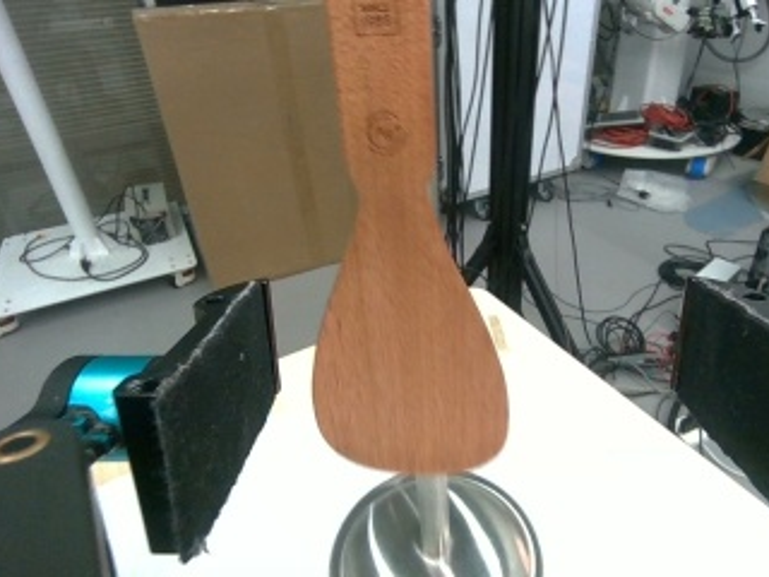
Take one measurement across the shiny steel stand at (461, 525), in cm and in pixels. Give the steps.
Real span ≈ 13.5 cm
Edges: (344, 525), (529, 525)
Span in pixels = 529 - 344 = 185 px
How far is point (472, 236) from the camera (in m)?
2.26
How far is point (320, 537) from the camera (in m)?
0.38
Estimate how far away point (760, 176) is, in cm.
227.6
